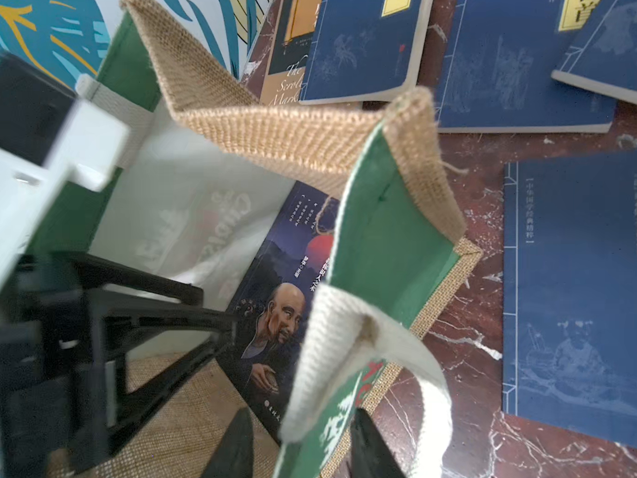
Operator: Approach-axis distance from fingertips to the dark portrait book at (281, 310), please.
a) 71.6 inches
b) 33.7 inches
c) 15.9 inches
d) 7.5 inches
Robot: d) 7.5 inches
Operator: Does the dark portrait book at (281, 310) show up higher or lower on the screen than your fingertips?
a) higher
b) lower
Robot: a) higher
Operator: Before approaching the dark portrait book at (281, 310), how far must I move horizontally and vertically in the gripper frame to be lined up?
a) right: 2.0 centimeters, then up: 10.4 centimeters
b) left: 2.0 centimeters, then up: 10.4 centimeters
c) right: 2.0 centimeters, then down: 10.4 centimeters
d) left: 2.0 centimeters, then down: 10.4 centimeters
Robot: d) left: 2.0 centimeters, then down: 10.4 centimeters
